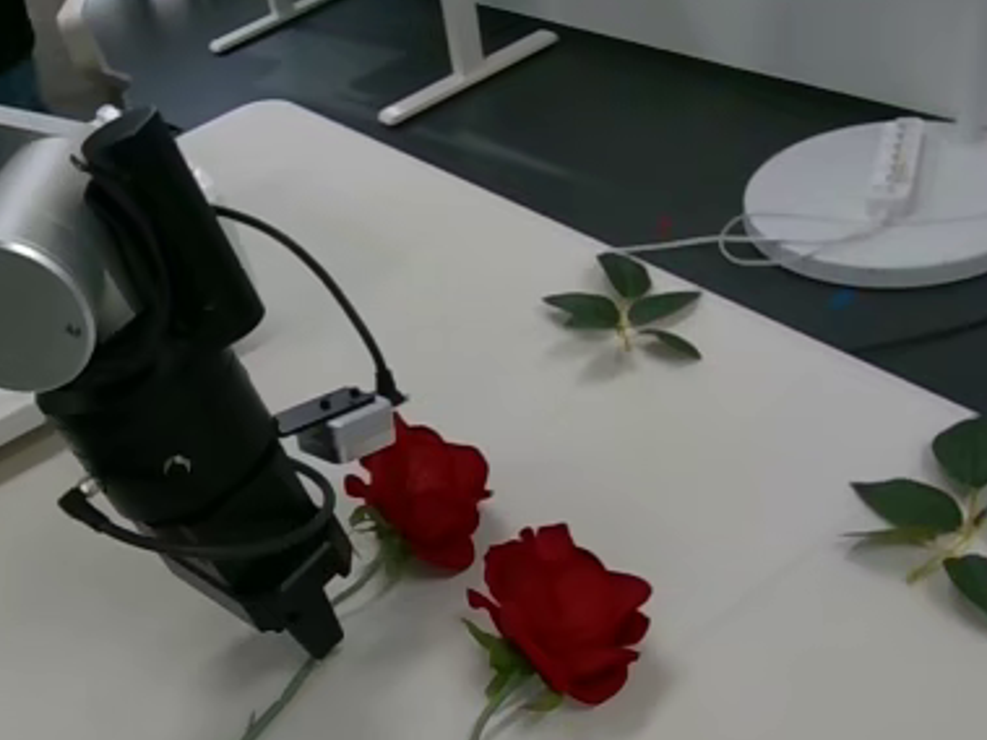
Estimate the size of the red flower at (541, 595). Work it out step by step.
Real size ≈ 8.7 cm
Endpoints: (487, 558), (635, 660)
Size in pixels = √((635 − 487)² + (660 − 558)²) = 180 px
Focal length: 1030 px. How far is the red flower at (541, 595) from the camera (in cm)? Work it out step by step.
Depth = focal length × real size ÷ size in pixels = 1030 × 8.7 ÷ 180 = 49.8 cm
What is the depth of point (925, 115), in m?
2.143
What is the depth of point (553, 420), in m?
0.666
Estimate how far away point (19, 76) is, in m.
1.447
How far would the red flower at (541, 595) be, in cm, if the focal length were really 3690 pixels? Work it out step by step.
Depth = focal length × real size ÷ size in pixels = 3690 × 8.7 ÷ 180 = 178.3 cm
